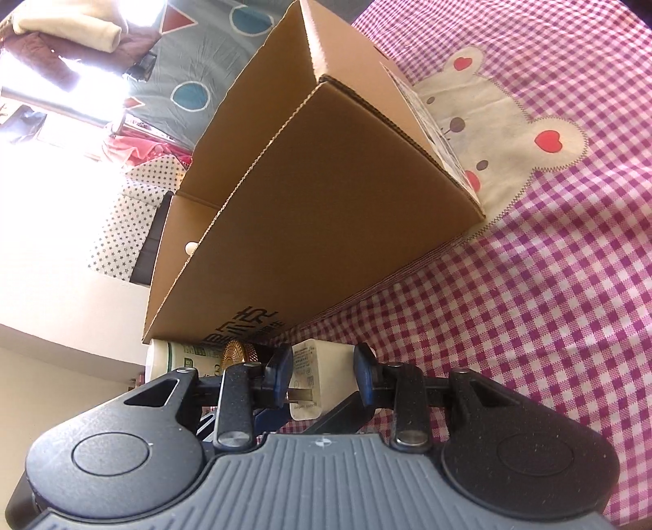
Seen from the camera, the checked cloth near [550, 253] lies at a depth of 10.9 cm.
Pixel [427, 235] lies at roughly 14.8 cm from the camera.
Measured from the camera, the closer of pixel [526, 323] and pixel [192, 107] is pixel [526, 323].
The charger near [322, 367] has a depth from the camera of 12.6 cm.
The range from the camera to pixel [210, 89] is 130.1 cm.
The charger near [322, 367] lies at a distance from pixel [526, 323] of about 9.1 cm.
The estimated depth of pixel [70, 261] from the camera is 79.7 cm.
